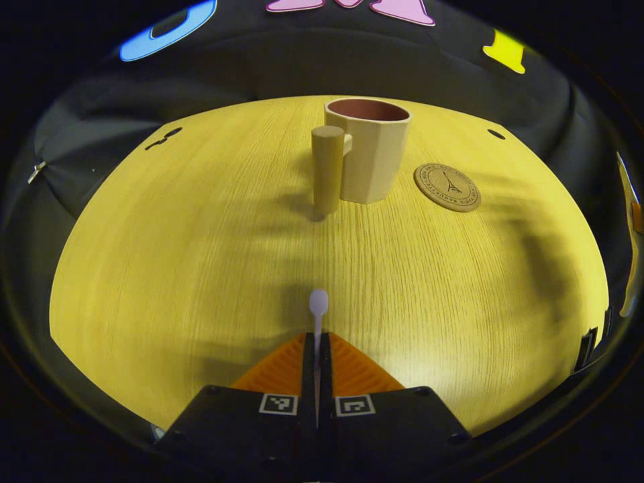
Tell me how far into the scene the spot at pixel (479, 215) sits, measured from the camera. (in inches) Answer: That's 7.9 inches.
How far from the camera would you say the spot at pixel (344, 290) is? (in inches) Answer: It's 6.4 inches away.
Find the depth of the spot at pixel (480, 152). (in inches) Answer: Roughly 11.2 inches.
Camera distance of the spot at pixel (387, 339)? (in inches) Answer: The camera is 5.4 inches from the spot at pixel (387, 339).
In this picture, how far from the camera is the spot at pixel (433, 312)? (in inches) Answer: Close to 5.8 inches.
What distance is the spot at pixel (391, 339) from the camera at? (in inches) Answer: 5.4 inches from the camera.
